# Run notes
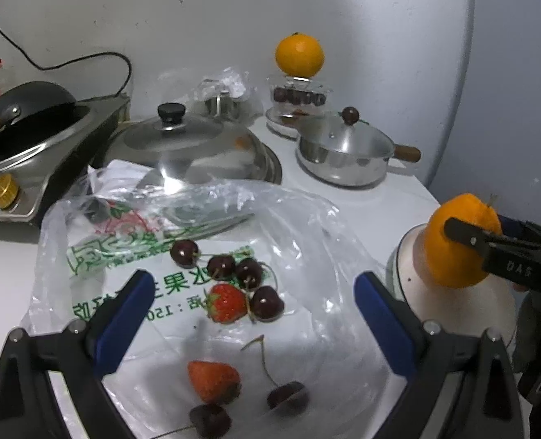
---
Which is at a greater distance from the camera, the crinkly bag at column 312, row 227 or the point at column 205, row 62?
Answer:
point at column 205, row 62
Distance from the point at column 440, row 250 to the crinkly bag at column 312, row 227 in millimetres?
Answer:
129
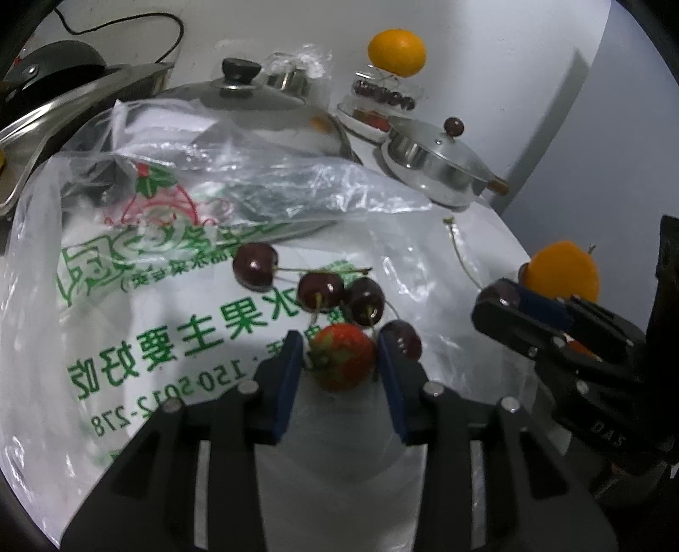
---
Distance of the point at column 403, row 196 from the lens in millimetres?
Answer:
153
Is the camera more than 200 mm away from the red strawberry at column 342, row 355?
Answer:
No
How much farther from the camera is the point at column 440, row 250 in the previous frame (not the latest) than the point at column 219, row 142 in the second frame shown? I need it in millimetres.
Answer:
73
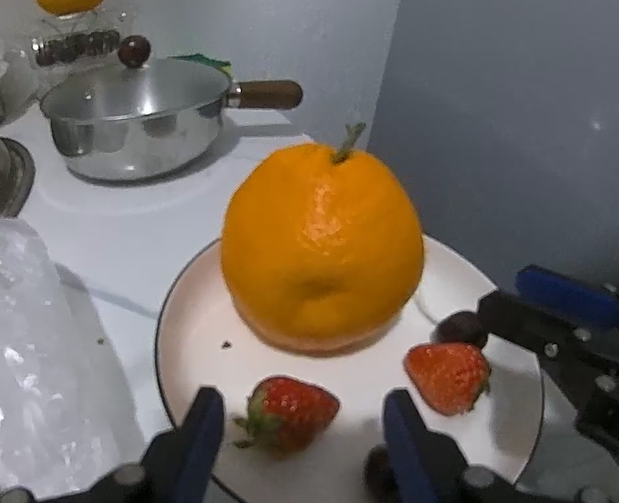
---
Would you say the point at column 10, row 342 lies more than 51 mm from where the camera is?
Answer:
Yes
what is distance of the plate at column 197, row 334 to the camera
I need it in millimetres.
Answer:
188
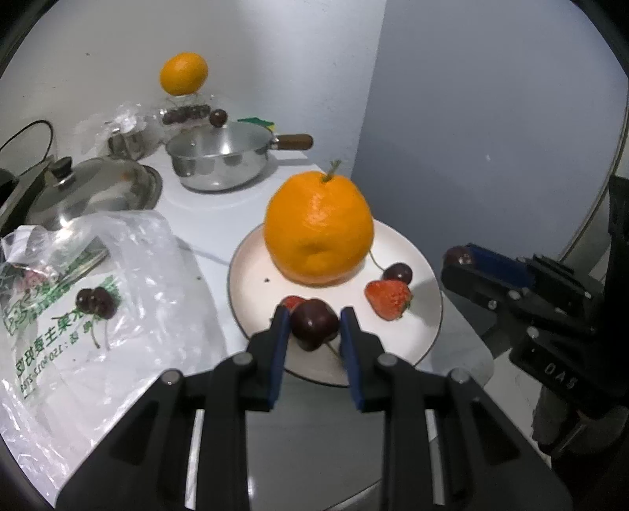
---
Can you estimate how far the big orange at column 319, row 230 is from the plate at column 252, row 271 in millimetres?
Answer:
82
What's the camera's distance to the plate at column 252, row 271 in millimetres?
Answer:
213
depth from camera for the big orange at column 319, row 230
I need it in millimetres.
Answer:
168
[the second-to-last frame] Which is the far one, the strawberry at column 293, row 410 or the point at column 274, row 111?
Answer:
point at column 274, row 111
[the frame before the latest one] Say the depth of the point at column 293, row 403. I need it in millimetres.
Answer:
142
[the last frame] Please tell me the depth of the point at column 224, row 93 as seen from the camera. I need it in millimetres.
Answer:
473
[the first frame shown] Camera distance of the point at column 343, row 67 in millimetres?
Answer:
542
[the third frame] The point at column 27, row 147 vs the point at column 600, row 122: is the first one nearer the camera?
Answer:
No
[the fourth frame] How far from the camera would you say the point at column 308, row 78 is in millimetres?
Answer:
535
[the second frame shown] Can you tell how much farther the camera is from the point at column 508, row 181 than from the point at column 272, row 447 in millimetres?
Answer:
615
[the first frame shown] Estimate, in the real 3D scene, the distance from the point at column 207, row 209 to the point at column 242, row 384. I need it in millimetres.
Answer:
160
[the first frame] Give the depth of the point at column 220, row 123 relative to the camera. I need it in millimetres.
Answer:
361
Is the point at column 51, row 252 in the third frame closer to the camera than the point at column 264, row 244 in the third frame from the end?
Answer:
No
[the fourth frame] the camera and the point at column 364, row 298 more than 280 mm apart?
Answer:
No
